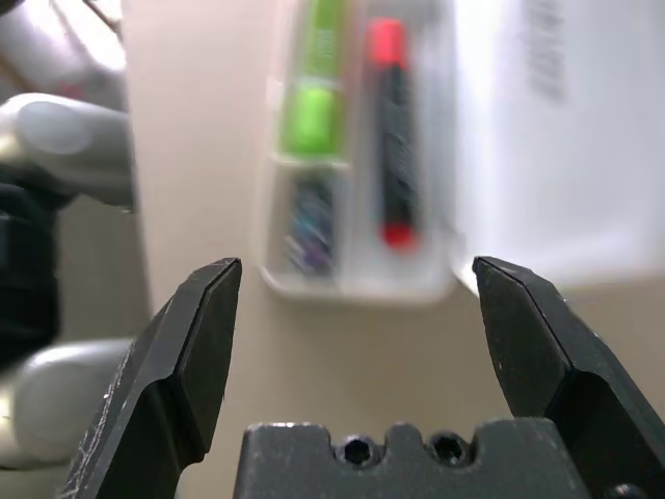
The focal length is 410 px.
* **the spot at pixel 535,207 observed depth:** 5.8 inches
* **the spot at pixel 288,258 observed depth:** 7.6 inches
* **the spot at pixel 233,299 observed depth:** 4.5 inches
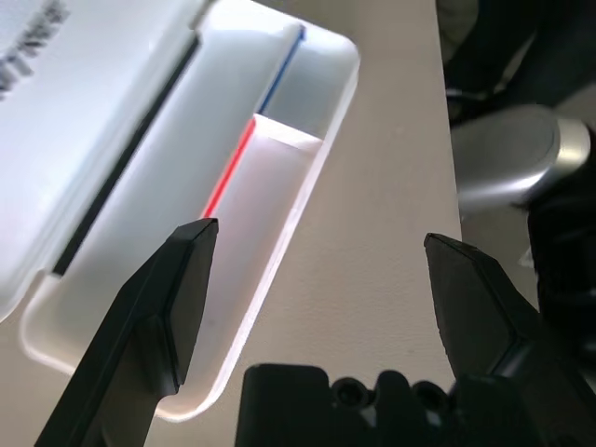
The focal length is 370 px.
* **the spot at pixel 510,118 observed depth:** 13.8 inches
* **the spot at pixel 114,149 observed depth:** 6.8 inches
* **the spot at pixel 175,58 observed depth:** 7.6 inches
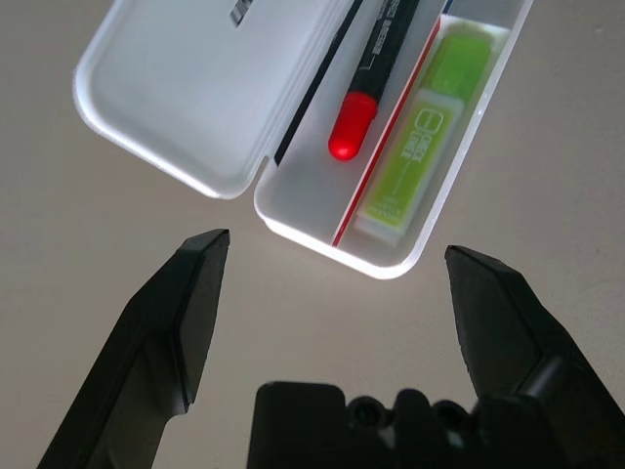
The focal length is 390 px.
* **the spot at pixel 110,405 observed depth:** 2.5 inches
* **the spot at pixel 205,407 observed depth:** 7.5 inches
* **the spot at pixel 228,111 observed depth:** 7.3 inches
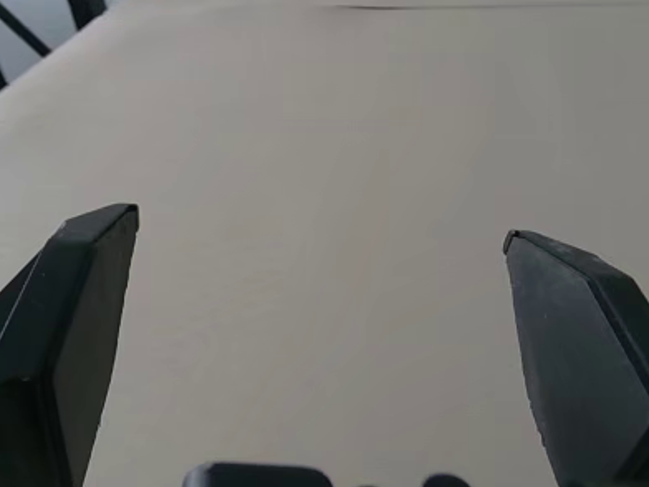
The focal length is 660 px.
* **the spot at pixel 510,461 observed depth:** 5.9 inches
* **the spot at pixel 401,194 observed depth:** 9.1 inches
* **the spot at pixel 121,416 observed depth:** 6.9 inches
